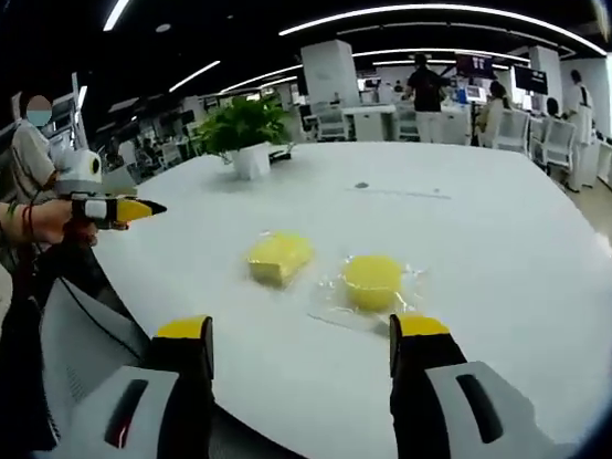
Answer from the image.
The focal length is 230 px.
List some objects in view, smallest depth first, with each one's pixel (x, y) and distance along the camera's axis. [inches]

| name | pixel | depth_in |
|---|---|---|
| yellow square sponge | [372, 282] | 11.0 |
| yellow square sponge | [278, 257] | 14.3 |
| green potted plant | [241, 132] | 29.3 |
| white office chair | [429, 124] | 93.9 |
| white office chair | [454, 126] | 94.4 |
| white office chair | [407, 126] | 110.8 |
| white office chair | [331, 124] | 132.1 |
| white office chair | [171, 156] | 207.2 |

